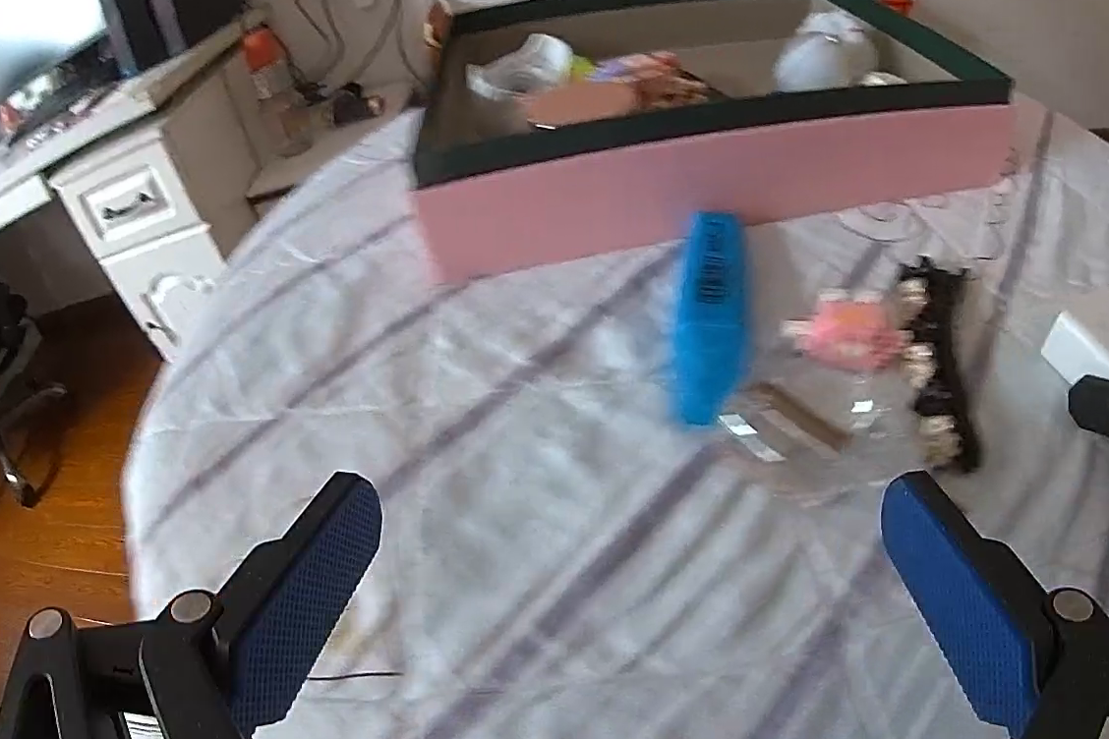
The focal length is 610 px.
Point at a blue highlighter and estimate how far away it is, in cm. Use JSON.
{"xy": [712, 329], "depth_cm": 18.4}
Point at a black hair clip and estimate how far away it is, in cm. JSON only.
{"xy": [935, 364], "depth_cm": 17.5}
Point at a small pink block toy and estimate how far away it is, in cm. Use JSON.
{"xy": [847, 332], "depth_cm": 18.2}
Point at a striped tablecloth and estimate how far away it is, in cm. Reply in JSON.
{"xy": [541, 638], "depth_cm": 13.2}
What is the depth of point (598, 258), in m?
0.25
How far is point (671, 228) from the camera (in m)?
0.25
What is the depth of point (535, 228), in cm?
23.6
